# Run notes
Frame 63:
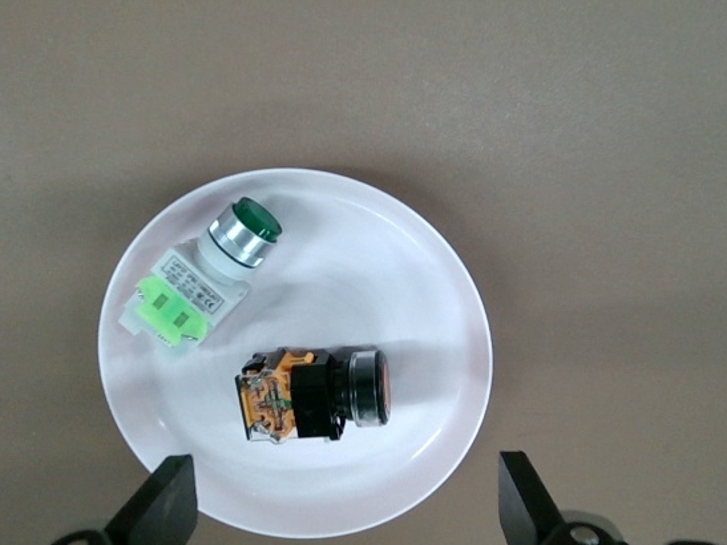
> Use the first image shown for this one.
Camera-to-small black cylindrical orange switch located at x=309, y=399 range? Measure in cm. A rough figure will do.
23 cm
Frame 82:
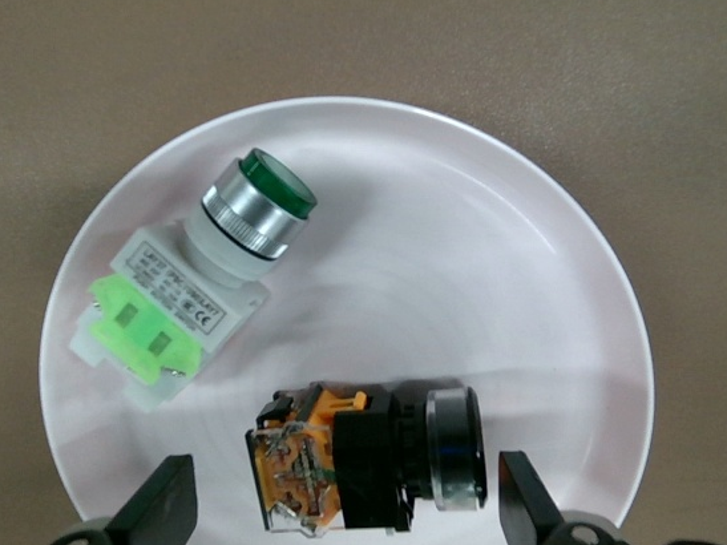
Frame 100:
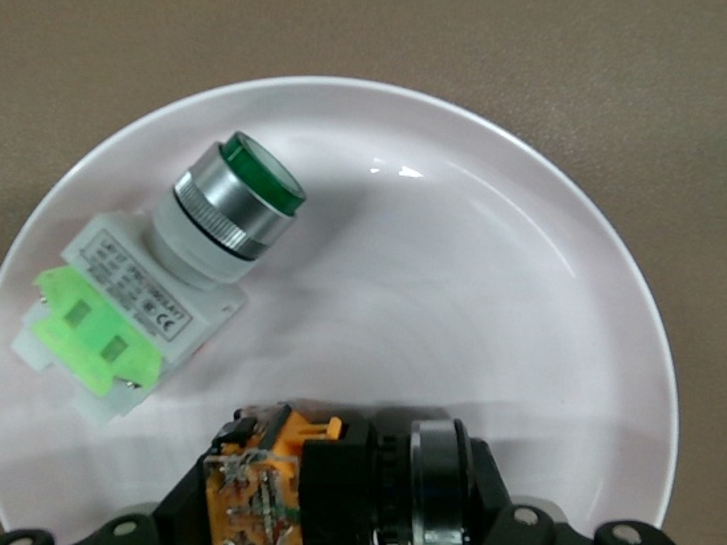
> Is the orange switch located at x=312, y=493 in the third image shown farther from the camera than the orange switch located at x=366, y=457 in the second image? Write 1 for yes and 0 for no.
0
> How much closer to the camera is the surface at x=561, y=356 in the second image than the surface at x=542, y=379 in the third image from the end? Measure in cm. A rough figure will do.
10 cm
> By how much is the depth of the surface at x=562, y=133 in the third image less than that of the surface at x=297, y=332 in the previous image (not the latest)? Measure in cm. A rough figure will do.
3 cm
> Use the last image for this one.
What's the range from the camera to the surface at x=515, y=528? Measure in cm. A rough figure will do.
11 cm
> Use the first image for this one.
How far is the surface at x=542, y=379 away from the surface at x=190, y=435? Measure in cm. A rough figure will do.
18 cm
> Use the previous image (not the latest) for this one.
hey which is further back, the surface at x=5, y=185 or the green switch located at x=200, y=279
the surface at x=5, y=185
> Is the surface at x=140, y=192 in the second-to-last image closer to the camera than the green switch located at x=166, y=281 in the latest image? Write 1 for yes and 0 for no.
0
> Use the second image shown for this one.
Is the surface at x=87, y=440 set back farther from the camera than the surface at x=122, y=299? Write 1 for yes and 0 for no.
1
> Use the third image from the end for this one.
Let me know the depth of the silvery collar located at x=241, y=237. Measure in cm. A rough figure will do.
22 cm
